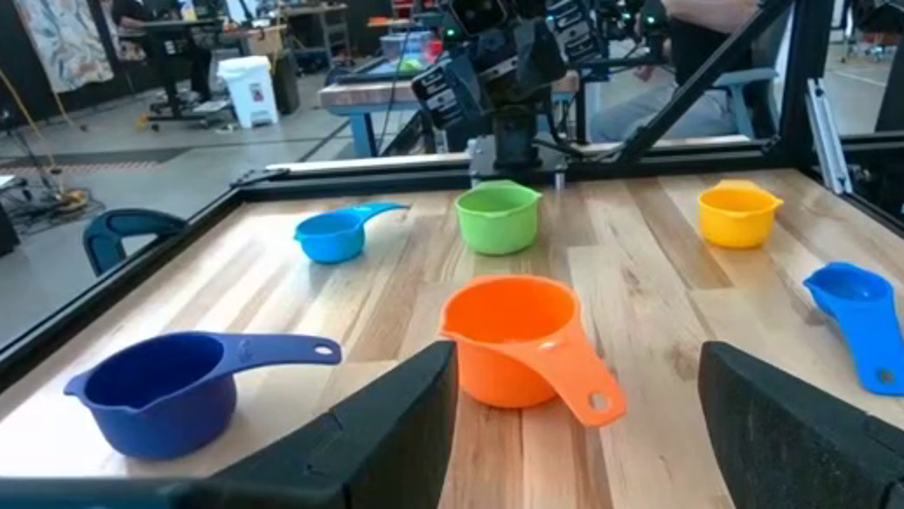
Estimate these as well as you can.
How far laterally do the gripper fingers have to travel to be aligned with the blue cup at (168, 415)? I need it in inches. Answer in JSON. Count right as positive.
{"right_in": -8}
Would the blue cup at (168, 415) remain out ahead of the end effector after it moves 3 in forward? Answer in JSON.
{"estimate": true}
